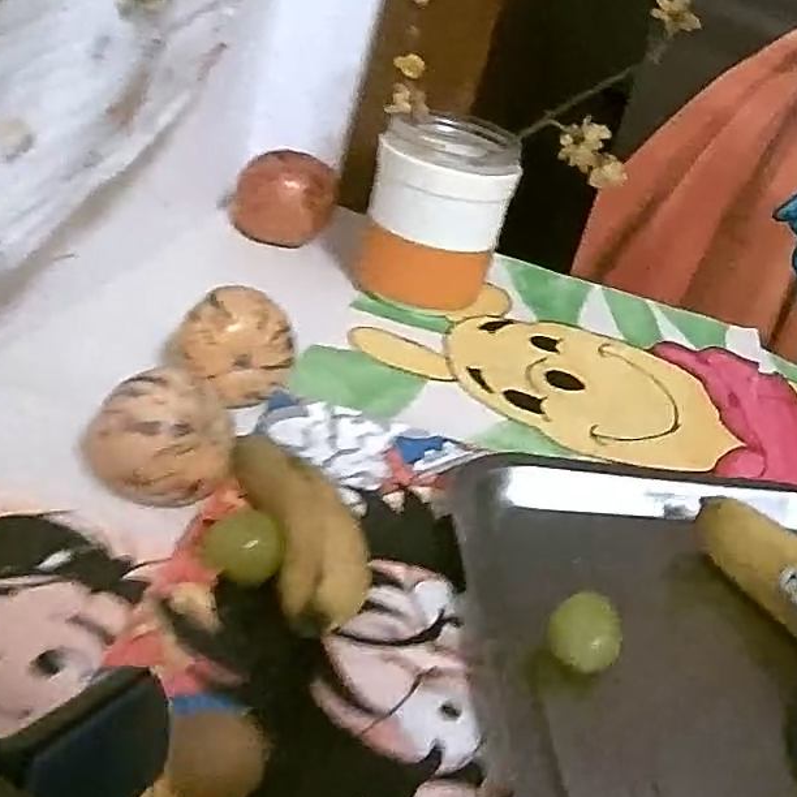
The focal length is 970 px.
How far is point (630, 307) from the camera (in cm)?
64.2
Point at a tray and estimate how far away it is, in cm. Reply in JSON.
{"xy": [728, 792], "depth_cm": 29.8}
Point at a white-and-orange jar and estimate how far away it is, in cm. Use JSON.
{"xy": [438, 212], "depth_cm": 53.7}
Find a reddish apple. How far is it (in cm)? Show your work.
Location: (281, 195)
Endpoints: (236, 182), (332, 214)
Size in pixels = √((332 − 236)² + (214 − 182)²) = 101 px
True size ≈ 6.5 cm
Distance from the camera = focal length × true size / size in pixels = 970 × 6.5 / 101 = 62.4 cm
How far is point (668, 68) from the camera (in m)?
0.782
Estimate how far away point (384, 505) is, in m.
0.394
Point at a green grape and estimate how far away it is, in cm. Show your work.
Location: (585, 629)
Endpoints: (561, 601), (606, 668)
Size in pixels = √((606 − 561)² + (668 − 601)²) = 81 px
True size ≈ 2.8 cm
Distance from the camera = focal length × true size / size in pixels = 970 × 2.8 / 81 = 33.5 cm
